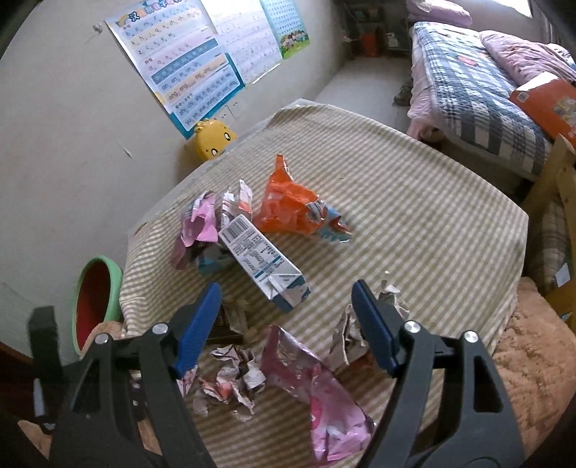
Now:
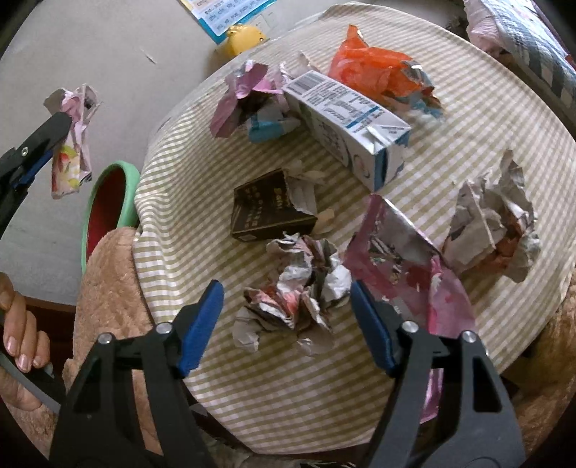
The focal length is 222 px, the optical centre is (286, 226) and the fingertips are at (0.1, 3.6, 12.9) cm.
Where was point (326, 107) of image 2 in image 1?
[244, 257]
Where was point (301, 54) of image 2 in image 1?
[240, 184]
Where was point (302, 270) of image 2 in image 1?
[232, 370]
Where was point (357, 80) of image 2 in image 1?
[279, 215]
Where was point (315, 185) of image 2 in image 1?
[244, 310]
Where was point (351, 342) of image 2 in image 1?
[276, 414]
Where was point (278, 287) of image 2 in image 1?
[217, 379]
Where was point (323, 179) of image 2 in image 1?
[248, 305]
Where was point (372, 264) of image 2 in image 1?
[283, 365]
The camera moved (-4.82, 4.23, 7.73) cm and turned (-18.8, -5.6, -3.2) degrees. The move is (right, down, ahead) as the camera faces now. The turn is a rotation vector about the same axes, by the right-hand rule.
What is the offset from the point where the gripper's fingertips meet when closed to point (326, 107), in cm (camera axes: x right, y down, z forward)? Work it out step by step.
Match in image 1: (244, 257)
Lens distortion: too large to triangulate
Depth by eye ≈ 13.9 cm
Right of the camera ≈ 2.8 cm
Down from the camera ≈ -8.4 cm
Offset = (right, down, depth) - fingertips = (2.8, -8.4, 13.9) - (0.1, 3.6, 12.9) = (2.7, -12.0, 1.0) cm
If I closed now, would that point be between the fingertips? no
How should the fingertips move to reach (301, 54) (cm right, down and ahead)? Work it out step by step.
Match in image 1: (240, 184)
Lens distortion: too large to triangulate
Depth by eye ≈ 20.1 cm
Right of the camera ≈ 1.8 cm
Down from the camera ≈ -19.9 cm
Offset = (right, down, depth) - fingertips = (1.8, -19.9, 20.1) - (0.1, 3.6, 12.9) = (1.7, -23.5, 7.2) cm
If I closed now, would that point be between the fingertips? no
